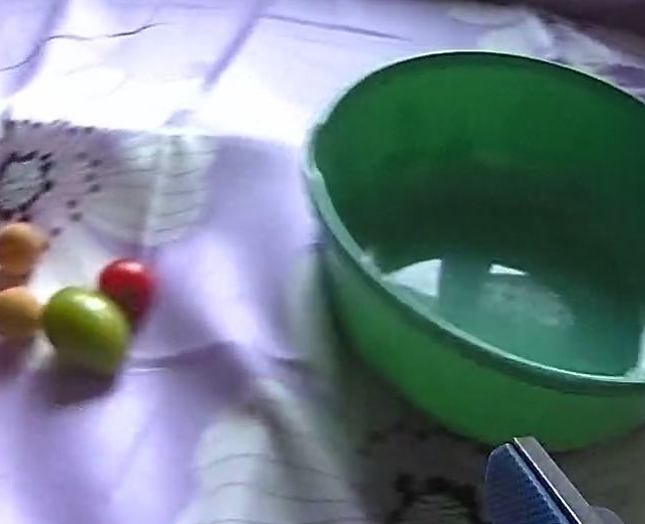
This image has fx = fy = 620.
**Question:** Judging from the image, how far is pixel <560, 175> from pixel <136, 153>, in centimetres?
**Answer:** 23.4 centimetres

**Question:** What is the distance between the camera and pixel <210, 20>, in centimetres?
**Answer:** Pixel <210, 20> sits about 48.6 centimetres away.

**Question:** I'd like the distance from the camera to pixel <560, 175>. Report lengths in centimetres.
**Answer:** Roughly 32.3 centimetres from the viewpoint.

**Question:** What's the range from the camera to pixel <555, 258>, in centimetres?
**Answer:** Somewhere near 30.9 centimetres.

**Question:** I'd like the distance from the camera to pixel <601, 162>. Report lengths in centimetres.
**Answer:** About 30.7 centimetres from the camera.

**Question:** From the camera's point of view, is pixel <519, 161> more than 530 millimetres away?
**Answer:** no

